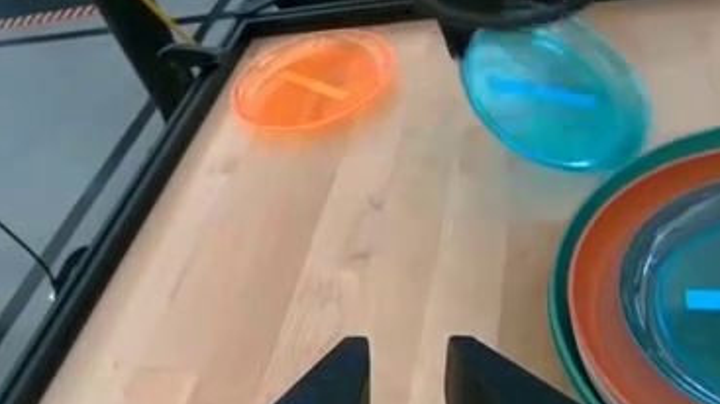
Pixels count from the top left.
Which one is closer to the lens, the point at 44,126 or the point at 375,83, in this image?
(a) the point at 44,126 (b) the point at 375,83
-> (b)
Which is the more distant of the point at 695,401 and the point at 324,220?
(a) the point at 695,401 (b) the point at 324,220
-> (b)
Which is further into the scene, the point at 591,299 or the point at 330,97?
(a) the point at 330,97 (b) the point at 591,299
-> (a)
Estimate how far from the lens the point at 654,65 is.
(a) 53.8 cm (b) 36.2 cm
-> (a)
Length of the straight line joining the point at 330,97 and the point at 654,65?
(a) 28.2 cm (b) 10.6 cm (c) 6.5 cm (d) 17.3 cm
-> (a)
